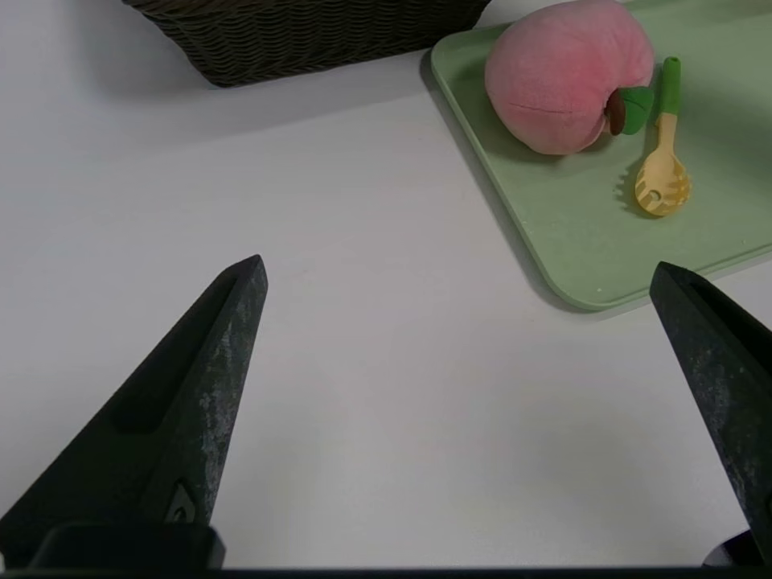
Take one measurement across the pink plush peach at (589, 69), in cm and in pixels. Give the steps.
Physical size ≈ 11.4 cm
Opposite edges: (492, 103), (652, 49)
Size in the image = √((652 - 492)² + (103 - 49)²) = 169 px
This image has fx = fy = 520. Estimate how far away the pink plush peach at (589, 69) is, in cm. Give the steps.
Distance from the camera = focal length · physical size / size in the image = 520 · 11.4 / 169 = 35.1 cm
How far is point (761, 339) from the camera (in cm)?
9.5
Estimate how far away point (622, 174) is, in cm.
39.0
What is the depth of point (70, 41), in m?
0.419
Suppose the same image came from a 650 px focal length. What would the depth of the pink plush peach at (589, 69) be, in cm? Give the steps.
Distance from the camera = focal length · physical size / size in the image = 650 · 11.4 / 169 = 43.8 cm
